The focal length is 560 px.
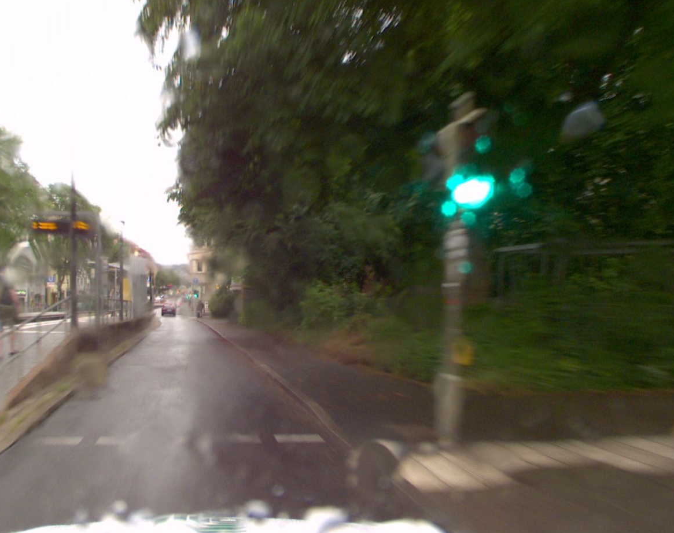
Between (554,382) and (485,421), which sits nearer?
(485,421)

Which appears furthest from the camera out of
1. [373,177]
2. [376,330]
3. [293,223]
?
[293,223]

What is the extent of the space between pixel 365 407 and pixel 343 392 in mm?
1230

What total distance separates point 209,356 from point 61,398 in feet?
26.6

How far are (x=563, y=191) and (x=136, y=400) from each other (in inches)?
790

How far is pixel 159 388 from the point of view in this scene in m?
9.95

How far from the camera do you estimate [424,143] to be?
6.32 meters

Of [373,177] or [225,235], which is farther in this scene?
[225,235]

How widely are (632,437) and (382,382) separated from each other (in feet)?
13.8

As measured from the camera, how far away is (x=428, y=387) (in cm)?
952

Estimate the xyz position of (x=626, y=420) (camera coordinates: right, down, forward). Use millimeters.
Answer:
(3168, 1772, 7420)

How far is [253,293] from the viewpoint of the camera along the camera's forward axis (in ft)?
144

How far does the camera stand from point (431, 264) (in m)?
12.0

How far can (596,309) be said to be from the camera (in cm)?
1014

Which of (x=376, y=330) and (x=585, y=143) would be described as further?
(x=376, y=330)

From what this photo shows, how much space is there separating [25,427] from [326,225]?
17.0m

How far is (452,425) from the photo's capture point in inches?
250

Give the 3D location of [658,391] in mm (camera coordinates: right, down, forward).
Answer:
(4291, 1771, 9212)

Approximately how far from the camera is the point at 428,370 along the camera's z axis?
9.97 metres

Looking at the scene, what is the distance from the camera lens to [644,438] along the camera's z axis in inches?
256

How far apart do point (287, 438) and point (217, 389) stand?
3.79 meters

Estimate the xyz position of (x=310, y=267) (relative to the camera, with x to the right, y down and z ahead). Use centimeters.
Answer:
(-116, 5, 2158)

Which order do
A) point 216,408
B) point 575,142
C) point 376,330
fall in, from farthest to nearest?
1. point 376,330
2. point 575,142
3. point 216,408
